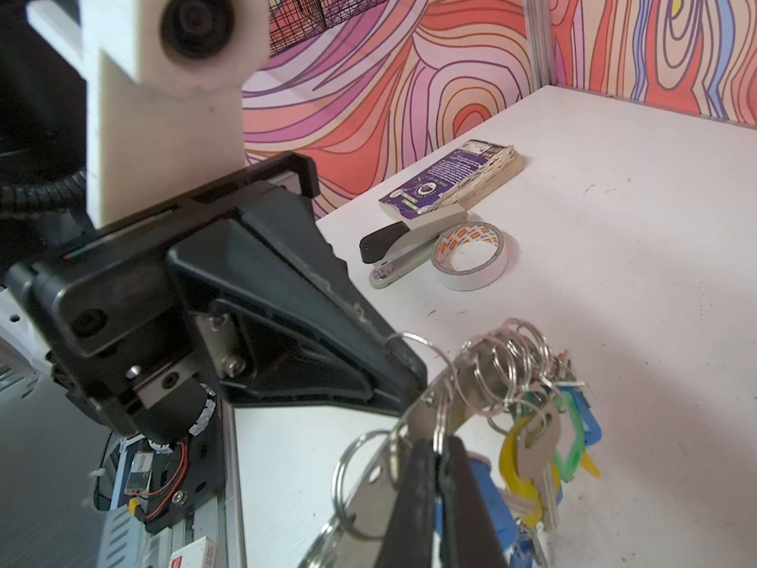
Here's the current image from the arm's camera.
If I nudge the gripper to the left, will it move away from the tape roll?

yes

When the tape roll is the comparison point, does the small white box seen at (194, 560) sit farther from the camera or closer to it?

closer

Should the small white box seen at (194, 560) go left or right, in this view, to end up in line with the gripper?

right

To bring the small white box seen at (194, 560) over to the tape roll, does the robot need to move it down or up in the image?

up

